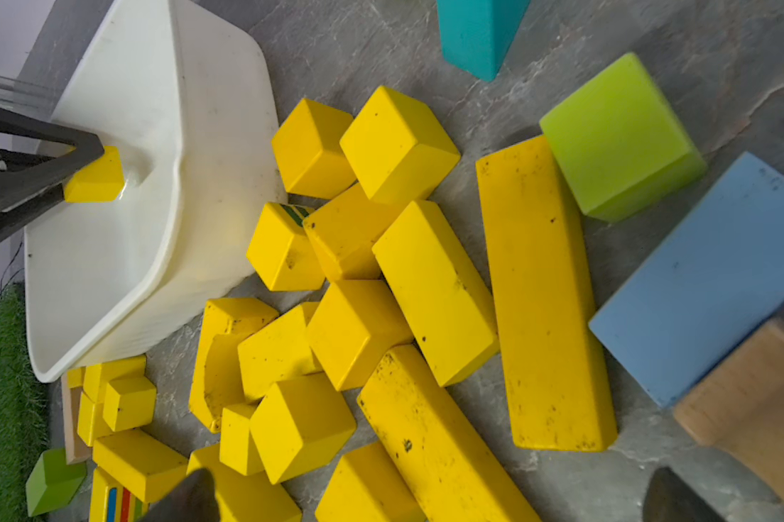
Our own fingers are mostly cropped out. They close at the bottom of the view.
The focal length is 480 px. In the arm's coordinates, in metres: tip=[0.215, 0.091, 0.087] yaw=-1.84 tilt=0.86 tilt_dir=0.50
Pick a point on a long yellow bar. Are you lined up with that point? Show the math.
Long yellow bar: at (467, 493)
Going straight down, the gripper lands at: (560, 429)
Gap right in the image ~ -0.034 m
Gap up in the image ~ -0.026 m
Image right, in the arm's axes = (cos(yaw), sin(yaw)) = (cos(-1.84), sin(-1.84)) = (-0.266, -0.964)
Image up, in the arm's axes = (-sin(yaw), cos(yaw)) = (0.964, -0.266)
Move = gap right * image right + gap up * image up = -0.034 * (-0.266, -0.964) + (-0.026) * (0.964, -0.266) = (-0.016, 0.040) m
Target = tip + move = (0.215, 0.091) + (-0.016, 0.040) = (0.199, 0.131) m
Length of the move = sqrt((-0.016)**2 + 0.040**2) = 0.043 m
Lined up (within 0.02 m)? 0.043 >= 0.02, so no
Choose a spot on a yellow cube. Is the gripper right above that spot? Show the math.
Yellow cube: at (97, 178)
Going straight down, the gripper lands at: (560, 429)
Gap right in the image ~ -0.300 m
Gap up in the image ~ 0.103 m
Image right, in the arm's axes = (cos(yaw), sin(yaw)) = (cos(-1.84), sin(-1.84)) = (-0.266, -0.964)
Image up, in the arm's axes = (-sin(yaw), cos(yaw)) = (0.964, -0.266)
Move = gap right * image right + gap up * image up = -0.300 * (-0.266, -0.964) + 0.103 * (0.964, -0.266) = (0.179, 0.262) m
Target = tip + move = (0.215, 0.091) + (0.179, 0.262) = (0.394, 0.353) m
Length of the move = sqrt(0.179**2 + 0.262**2) = 0.317 m
Lined up (within 0.02 m)? 0.317 >= 0.02, so no
